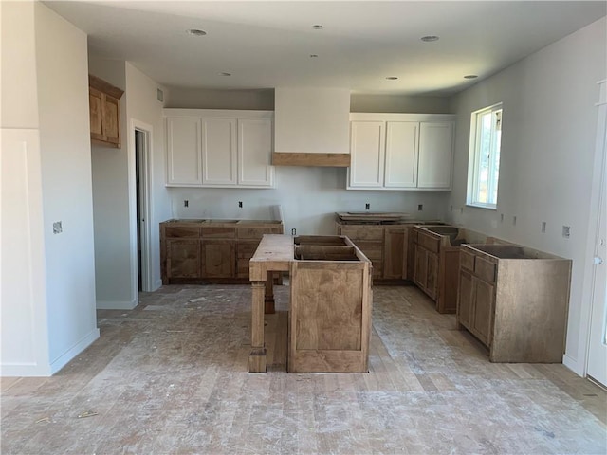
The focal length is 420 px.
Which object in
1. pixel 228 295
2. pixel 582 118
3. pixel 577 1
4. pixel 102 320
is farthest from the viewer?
pixel 228 295

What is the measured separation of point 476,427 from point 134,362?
2587 mm

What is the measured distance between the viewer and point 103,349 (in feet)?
12.1

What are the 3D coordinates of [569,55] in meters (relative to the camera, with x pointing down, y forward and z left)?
(-1.43, 3.48, -2.20)

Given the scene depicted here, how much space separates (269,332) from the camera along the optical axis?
4.14 m

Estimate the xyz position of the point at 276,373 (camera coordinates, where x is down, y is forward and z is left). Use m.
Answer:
(1.13, 3.25, 0.21)

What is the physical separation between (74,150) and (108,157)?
1143 millimetres

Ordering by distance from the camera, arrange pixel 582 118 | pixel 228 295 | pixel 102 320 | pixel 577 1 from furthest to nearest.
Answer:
pixel 228 295, pixel 102 320, pixel 582 118, pixel 577 1

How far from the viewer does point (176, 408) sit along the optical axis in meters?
2.74

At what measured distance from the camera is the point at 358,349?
10.7 ft

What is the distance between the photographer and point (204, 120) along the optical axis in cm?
596

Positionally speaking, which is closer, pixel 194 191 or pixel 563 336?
pixel 563 336

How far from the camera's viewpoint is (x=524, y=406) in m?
2.82

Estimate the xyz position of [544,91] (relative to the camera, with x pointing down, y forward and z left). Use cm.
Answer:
(-124, 382, -219)

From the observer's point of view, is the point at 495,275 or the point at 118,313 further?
the point at 118,313

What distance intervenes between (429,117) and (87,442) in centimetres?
547

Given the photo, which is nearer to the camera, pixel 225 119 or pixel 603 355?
pixel 603 355

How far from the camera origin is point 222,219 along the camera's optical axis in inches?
252

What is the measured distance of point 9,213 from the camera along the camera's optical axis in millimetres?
3082

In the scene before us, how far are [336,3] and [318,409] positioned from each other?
9.01 feet

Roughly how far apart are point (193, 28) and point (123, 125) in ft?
5.35

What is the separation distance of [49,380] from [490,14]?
166 inches

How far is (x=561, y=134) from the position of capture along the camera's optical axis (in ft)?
11.7
